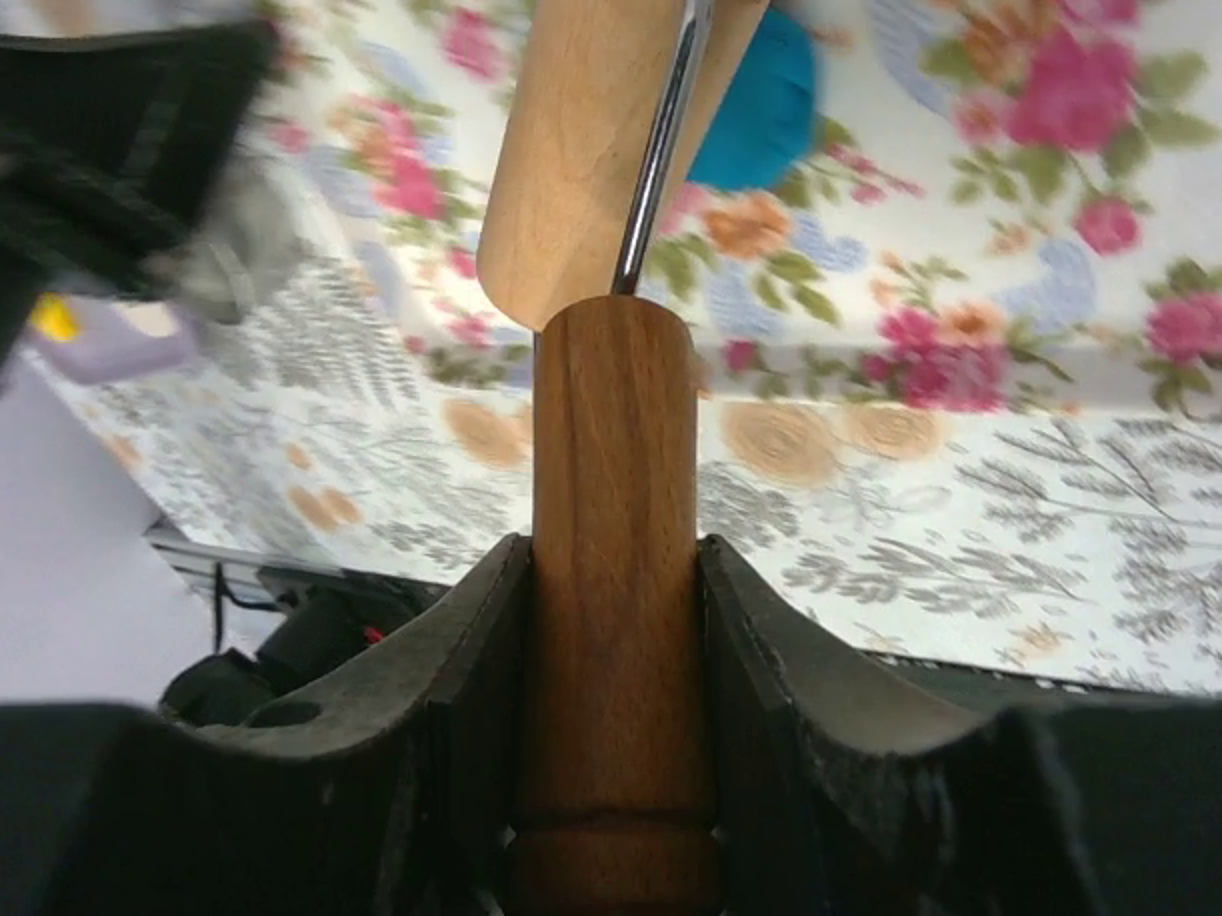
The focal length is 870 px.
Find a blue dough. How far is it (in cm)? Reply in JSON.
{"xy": [757, 145], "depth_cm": 20.9}
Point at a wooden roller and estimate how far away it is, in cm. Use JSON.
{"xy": [603, 31], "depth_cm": 15.2}
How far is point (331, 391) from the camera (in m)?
0.431
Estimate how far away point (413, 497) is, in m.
0.463
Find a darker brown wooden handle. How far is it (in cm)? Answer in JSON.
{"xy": [615, 851], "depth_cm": 10.0}
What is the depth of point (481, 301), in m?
0.324
